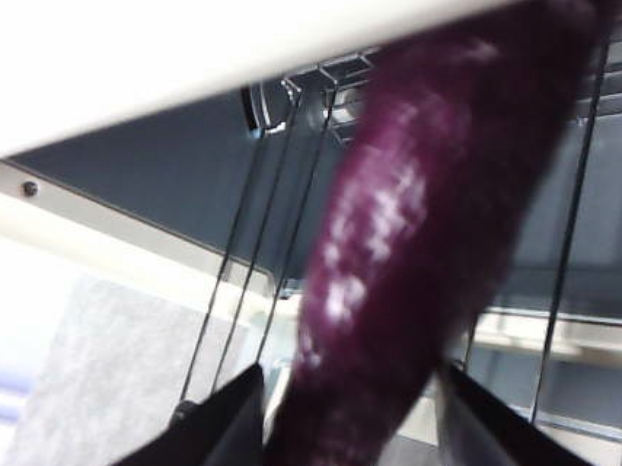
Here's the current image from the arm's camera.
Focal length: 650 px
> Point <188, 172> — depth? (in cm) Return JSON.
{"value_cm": 28.9}
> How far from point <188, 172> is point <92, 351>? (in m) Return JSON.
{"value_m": 0.300}
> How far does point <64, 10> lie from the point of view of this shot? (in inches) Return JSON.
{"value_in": 3.6}
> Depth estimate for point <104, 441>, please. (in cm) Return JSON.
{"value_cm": 46.4}
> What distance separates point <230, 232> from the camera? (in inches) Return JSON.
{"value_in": 11.8}
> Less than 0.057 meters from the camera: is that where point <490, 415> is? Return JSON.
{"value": false}
